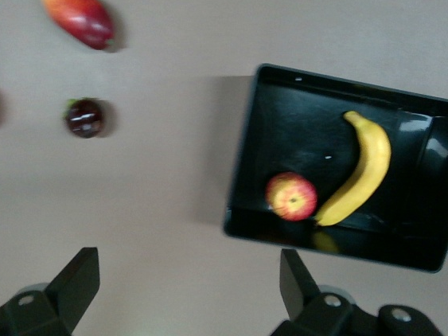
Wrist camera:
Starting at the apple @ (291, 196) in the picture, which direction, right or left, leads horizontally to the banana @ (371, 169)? Right.
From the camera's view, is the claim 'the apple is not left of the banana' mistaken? Yes.
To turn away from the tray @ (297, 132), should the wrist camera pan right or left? Left.
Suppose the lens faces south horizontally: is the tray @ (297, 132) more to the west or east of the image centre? West.
